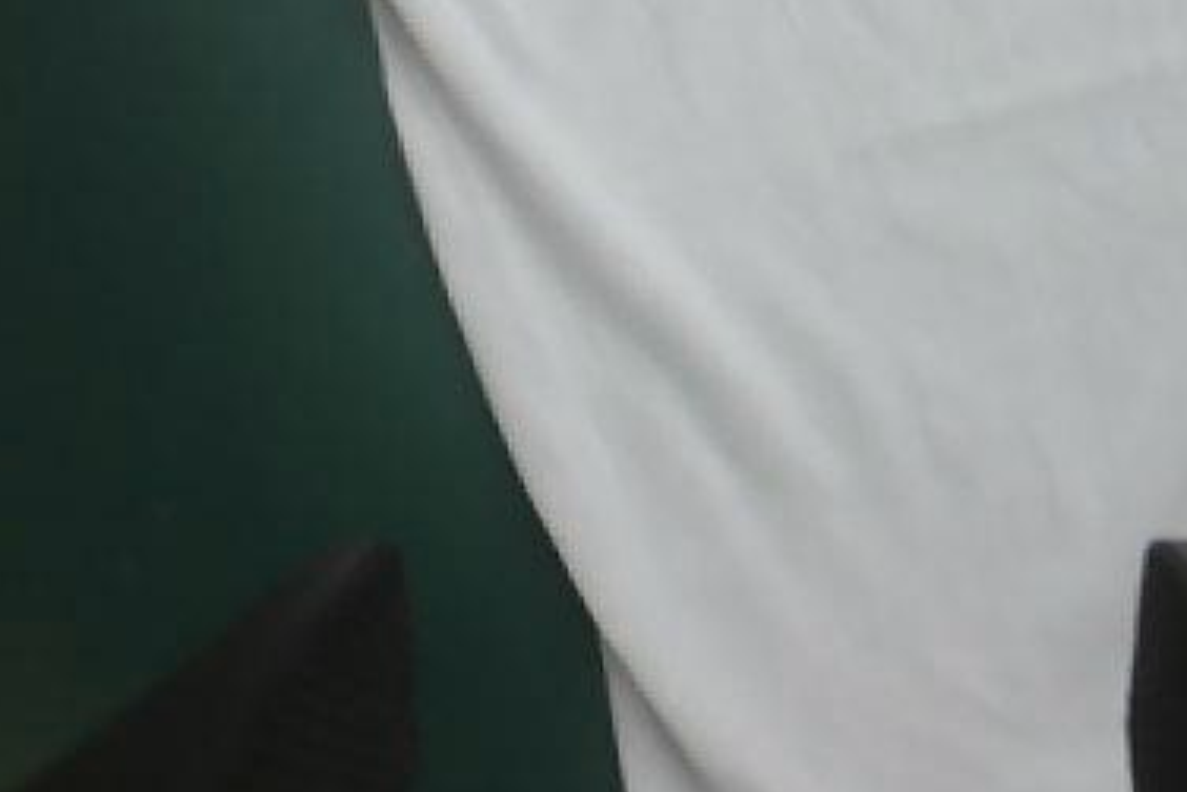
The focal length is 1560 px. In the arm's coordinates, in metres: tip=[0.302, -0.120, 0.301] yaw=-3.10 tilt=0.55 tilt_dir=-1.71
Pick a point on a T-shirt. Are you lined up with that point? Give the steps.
T-shirt: at (1033, 190)
Going straight down, the gripper lands at: (676, 569)
Error right in the picture ≈ 0.086 m
Error up in the picture ≈ 0.084 m
Picture right, in the arm's axes = (cos(yaw), sin(yaw)) = (cos(-3.10), sin(-3.10)) = (-0.999, -0.042)
Picture up, in the arm's axes = (-sin(yaw), cos(yaw)) = (0.042, -0.999)
Move = error right × picture right + error up × picture up = 0.086 × (-0.999, -0.042) + 0.084 × (0.042, -0.999) = (-0.082, -0.088) m
Target = tip + move = (0.302, -0.120) + (-0.082, -0.088) = (0.220, -0.208) m
Distance to move = √((-0.082)² + (-0.088)²) = 0.120 m
Lined up (within 0.02 m)? 0.120 ≥ 0.02, so no
